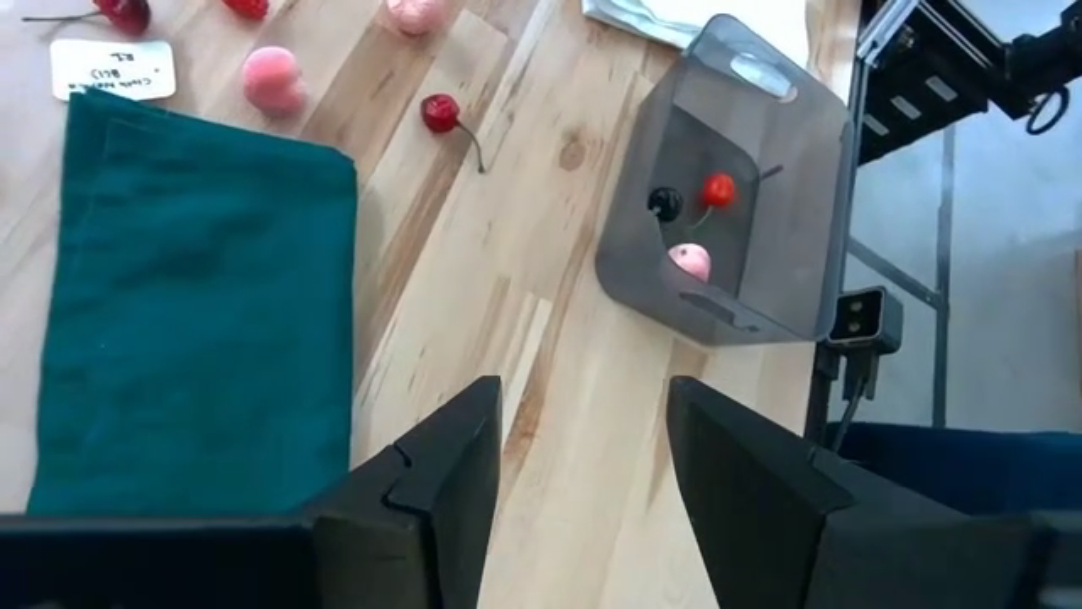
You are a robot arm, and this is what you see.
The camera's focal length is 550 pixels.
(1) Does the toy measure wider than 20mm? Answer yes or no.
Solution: yes
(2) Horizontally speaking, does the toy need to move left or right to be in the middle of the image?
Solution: right
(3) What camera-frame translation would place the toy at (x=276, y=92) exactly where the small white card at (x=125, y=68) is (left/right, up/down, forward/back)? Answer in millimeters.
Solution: 71mm to the left / 8mm up / 12mm back
